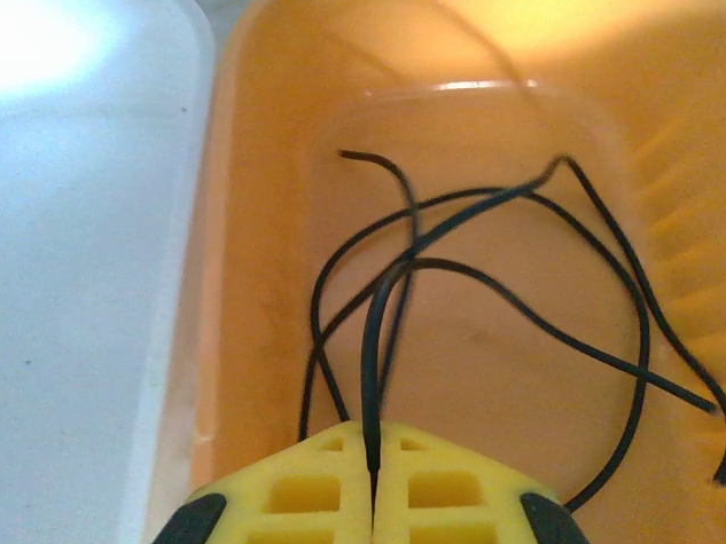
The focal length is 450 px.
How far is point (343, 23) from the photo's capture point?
165 millimetres

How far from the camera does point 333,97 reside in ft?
0.623

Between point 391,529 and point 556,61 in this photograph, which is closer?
point 391,529

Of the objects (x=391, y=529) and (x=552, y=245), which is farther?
(x=552, y=245)

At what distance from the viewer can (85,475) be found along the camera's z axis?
0.162 m

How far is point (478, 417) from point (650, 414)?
2.39 inches

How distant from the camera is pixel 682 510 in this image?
148mm

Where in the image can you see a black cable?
(366, 352)

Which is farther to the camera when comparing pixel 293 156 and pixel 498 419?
pixel 293 156

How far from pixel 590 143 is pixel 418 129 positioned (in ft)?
0.242

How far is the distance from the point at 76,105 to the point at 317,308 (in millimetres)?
149

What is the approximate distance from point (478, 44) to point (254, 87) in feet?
0.311

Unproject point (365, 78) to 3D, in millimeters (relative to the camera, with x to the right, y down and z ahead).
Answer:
(1, -82, 190)

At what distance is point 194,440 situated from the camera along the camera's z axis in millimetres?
104

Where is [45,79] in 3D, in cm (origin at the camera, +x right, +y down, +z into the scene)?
(-13.9, -8.4, 19.7)

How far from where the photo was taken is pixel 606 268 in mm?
175

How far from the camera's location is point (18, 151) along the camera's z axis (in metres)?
0.204

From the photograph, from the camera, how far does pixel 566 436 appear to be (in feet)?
0.515
